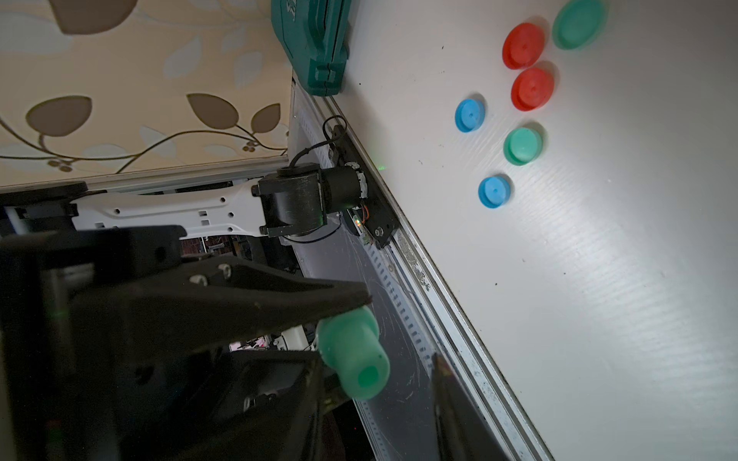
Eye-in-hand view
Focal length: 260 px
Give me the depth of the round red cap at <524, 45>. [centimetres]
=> around 17.7 cm
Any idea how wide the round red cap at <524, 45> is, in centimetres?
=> around 2.7 cm
